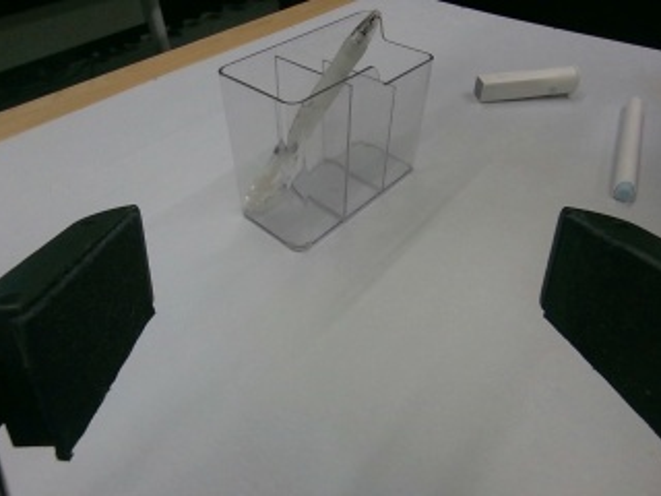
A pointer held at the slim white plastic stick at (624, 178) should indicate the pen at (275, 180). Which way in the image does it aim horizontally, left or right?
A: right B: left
B
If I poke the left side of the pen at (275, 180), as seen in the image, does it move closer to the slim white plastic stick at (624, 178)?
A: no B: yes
B
